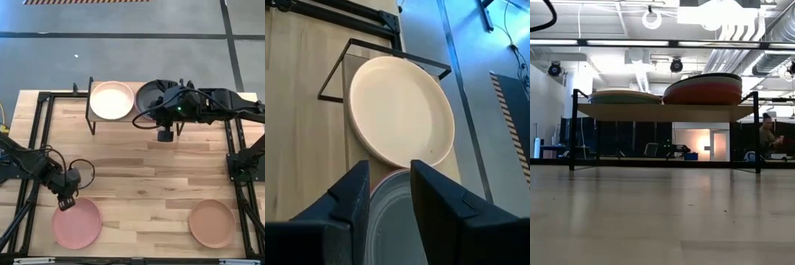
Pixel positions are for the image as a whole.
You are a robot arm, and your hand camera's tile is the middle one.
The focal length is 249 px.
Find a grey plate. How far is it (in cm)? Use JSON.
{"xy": [388, 207], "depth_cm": 29.3}
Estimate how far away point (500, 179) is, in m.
1.992
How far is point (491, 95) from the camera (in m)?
2.409
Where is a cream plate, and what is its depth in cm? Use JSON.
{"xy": [401, 110], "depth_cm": 40.5}
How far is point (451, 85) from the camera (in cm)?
217.9
